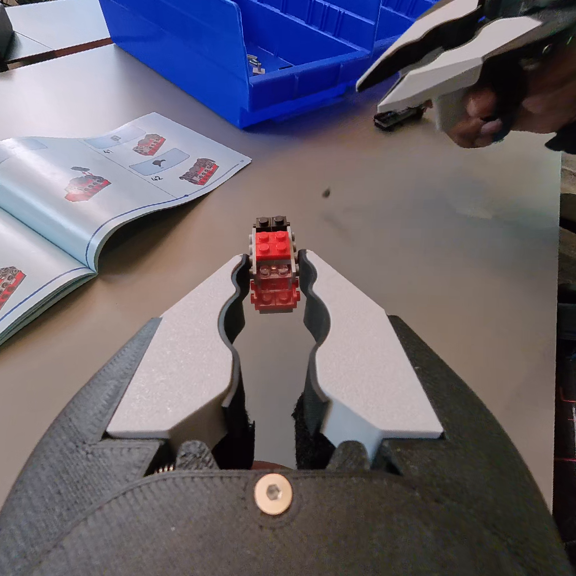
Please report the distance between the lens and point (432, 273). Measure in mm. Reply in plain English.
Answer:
It's roughly 252mm from the lens.
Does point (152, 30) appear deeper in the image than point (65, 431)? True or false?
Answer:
True
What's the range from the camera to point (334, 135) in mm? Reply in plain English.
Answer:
Looks like 356mm.
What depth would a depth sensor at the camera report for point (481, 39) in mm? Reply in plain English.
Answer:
208mm from the camera.
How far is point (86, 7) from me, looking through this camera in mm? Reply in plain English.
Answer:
464mm from the camera.
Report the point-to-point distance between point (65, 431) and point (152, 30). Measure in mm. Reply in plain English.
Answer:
That's roughly 426mm.
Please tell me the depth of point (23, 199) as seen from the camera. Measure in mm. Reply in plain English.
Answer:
About 197mm from the camera.
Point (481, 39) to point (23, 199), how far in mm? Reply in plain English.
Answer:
The distance is about 322mm.
